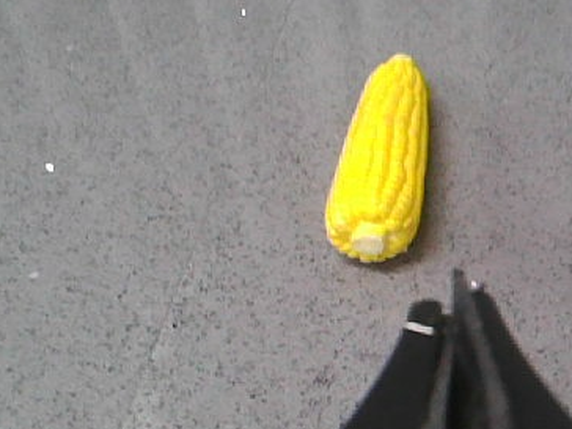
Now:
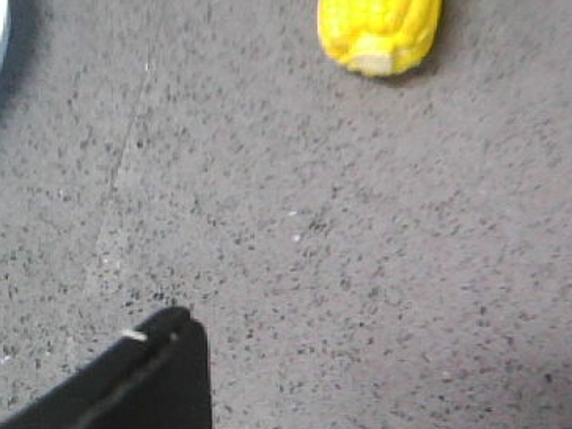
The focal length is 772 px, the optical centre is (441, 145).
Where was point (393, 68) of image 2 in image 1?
[385, 250]
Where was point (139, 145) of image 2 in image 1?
[174, 326]
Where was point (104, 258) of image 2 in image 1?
[138, 414]
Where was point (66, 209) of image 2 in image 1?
[110, 377]
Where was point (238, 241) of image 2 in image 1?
[253, 396]
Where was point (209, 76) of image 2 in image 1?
[235, 272]
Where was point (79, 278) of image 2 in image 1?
out of view
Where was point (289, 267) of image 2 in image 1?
[296, 415]
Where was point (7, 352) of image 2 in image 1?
out of view
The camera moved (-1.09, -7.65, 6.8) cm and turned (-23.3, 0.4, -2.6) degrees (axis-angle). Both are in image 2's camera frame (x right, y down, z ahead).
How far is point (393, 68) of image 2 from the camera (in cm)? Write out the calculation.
Match in image 1: (385, 250)
Lens distortion: small
Without the rotation = (385, 250) rotated by (23.3, -0.4, 2.6) degrees = (380, -73)
Parallax in y = -73 − 68 = -141 px
Pixels from centre = -73 − 145 = -218 px
Depth = (focal length × move down − pixels from centre × move ahead) ÷ parallax = (772 × (-7.65) − (-218) × 6.8) ÷ (-141) = (-5905.8 − (-1482.4)) ÷ (-141) = -4423.4 ÷ (-141) = 31.4 cm
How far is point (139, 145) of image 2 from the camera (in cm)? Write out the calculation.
Match in image 1: (174, 326)
Lens distortion: small
Without the rotation = (174, 326) rotated by (23.3, -0.4, 2.6) degrees = (169, -5)
Parallax in y = -5 − 145 = -150 px
Pixels from centre = -5 − 145 = -150 px
Depth = (focal length × move down − pixels from centre × move ahead) ÷ parallax = (772 × (-7.65) − (-150) × 6.8) ÷ (-150) = (-5905.8 − (-1020)) ÷ (-150) = -4885.8 ÷ (-150) = 32.6 cm
